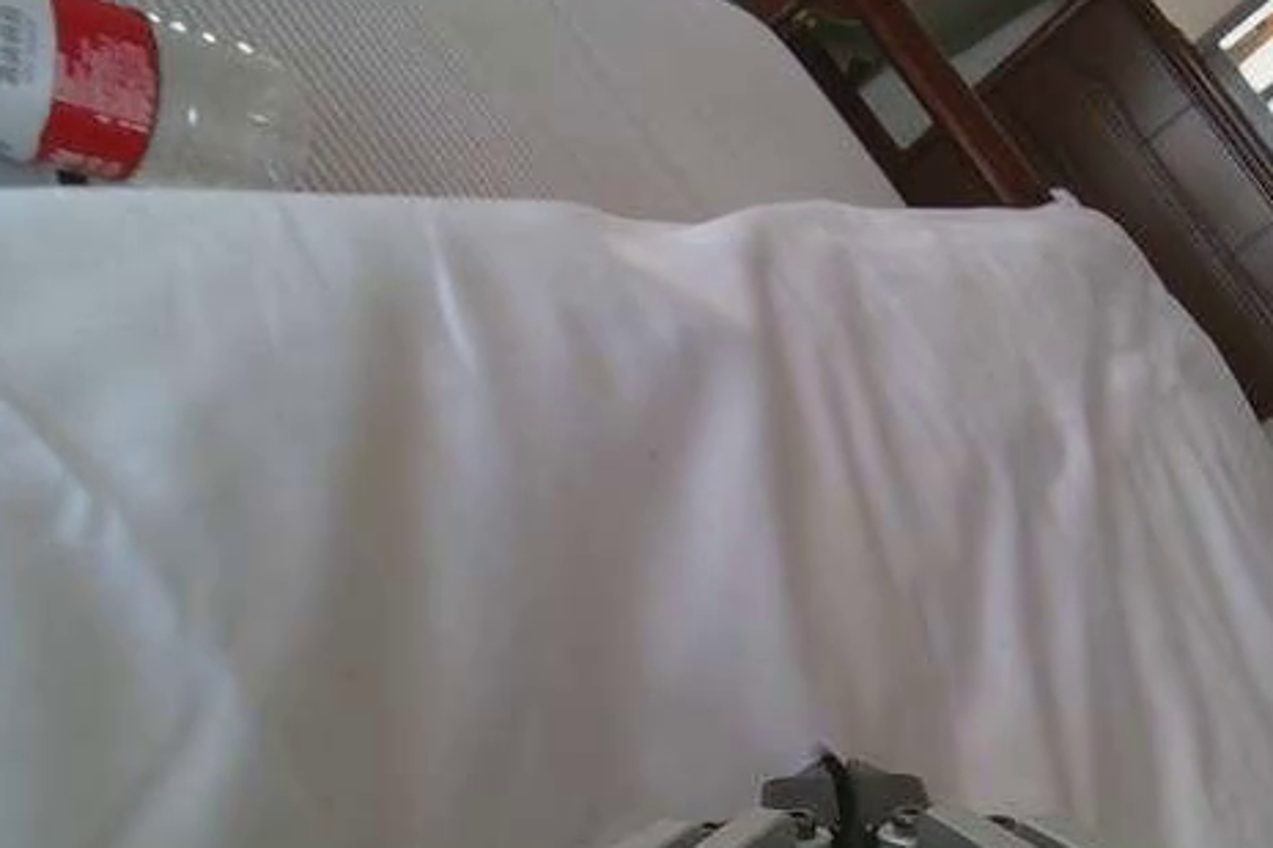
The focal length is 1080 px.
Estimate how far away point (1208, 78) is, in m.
2.662
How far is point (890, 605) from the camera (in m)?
0.314
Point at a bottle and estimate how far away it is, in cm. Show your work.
Location: (26, 67)
Opposite edges: (56, 169), (114, 3)
Apparent span = √((114 − 56)² + (169 − 3)²) = 176 px
Real span ≈ 6.2 cm
Distance from the camera = focal length × real span / apparent span = 1080 × 6.2 / 176 = 38.0 cm
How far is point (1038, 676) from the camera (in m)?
0.380
